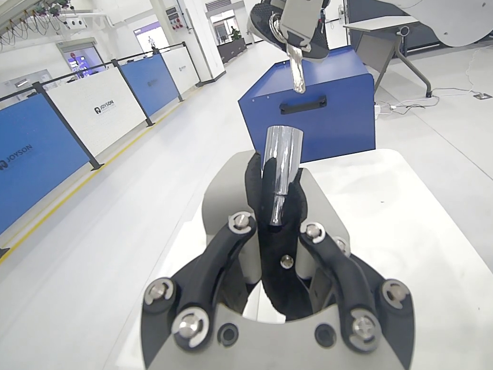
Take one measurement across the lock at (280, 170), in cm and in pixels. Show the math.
True size ≈ 5.2 cm
Endpoints: (274, 225), (286, 126)
Size in pixels = √((286 − 274)² + (225 − 126)²) = 100 px
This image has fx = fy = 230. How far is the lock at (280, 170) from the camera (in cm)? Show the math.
Distance = focal length × true size ÷ size in pixels = 230 × 5.2 ÷ 100 = 12.0 cm
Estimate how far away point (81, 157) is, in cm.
285.2
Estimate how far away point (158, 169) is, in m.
2.438
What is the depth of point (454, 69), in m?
2.700
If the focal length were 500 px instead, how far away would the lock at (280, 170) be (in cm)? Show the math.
Distance = focal length × true size ÷ size in pixels = 500 × 5.2 ÷ 100 = 26.0 cm
